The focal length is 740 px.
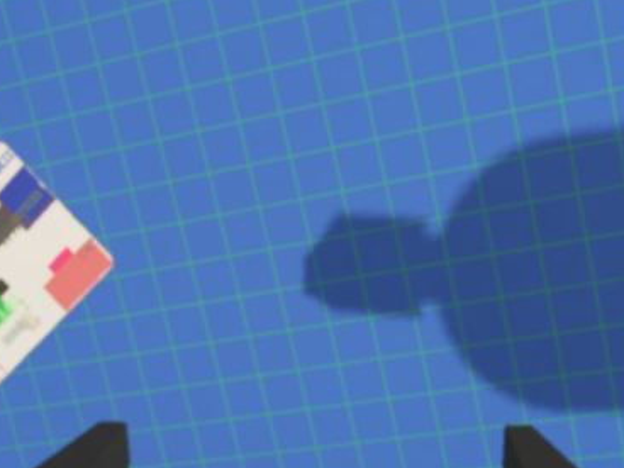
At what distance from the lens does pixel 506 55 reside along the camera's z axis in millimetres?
199

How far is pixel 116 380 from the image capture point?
0.250 metres

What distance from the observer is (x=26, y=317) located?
252 mm

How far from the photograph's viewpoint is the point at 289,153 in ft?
0.720

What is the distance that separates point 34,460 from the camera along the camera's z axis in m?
0.265

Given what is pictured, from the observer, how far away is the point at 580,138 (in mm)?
199

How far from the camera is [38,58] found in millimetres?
232

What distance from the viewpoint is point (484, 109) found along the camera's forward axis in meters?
0.203

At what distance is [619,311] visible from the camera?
0.207 meters
